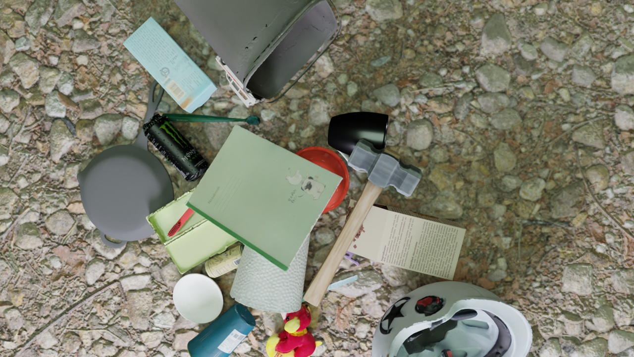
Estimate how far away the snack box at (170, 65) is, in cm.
85.5
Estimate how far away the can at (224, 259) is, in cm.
88.7
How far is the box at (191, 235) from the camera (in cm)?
88.1
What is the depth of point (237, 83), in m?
0.838
